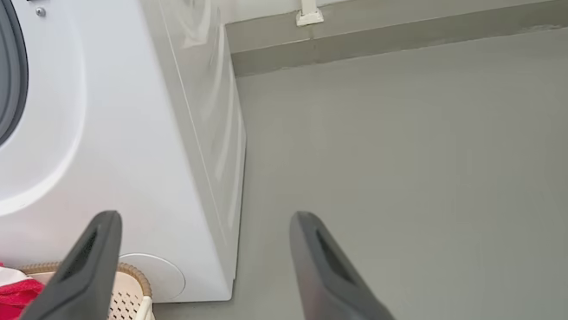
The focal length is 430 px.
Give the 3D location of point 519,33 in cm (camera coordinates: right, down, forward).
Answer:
(57.7, -31.7, 118.9)

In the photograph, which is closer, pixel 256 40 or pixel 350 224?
pixel 350 224

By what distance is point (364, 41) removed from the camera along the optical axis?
119.4 cm

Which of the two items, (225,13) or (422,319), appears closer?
(422,319)

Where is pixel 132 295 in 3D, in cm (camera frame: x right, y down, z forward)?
(-19.2, 17.6, 52.2)

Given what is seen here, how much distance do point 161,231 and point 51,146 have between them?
6.54 inches

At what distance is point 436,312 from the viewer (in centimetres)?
57.2

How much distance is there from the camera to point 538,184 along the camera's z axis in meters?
0.732

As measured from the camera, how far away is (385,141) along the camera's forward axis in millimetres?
874

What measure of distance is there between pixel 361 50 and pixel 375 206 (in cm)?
58.9

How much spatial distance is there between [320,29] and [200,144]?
2.644ft

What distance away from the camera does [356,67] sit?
1.141 meters

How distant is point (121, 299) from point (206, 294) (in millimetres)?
116

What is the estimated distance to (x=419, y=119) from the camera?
0.921 metres

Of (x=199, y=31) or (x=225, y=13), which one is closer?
(x=199, y=31)

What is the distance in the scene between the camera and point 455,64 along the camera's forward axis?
1.091 m

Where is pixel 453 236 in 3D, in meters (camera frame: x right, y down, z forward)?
(0.235, 0.109, 0.668)

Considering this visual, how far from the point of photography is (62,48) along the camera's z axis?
0.377 metres

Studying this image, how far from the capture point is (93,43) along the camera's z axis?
359 mm

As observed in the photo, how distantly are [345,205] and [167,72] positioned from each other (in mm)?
437

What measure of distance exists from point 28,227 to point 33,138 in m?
0.134

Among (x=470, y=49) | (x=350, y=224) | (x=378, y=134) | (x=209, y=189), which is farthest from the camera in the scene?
(x=470, y=49)

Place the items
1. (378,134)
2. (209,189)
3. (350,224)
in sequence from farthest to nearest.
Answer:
(378,134), (350,224), (209,189)
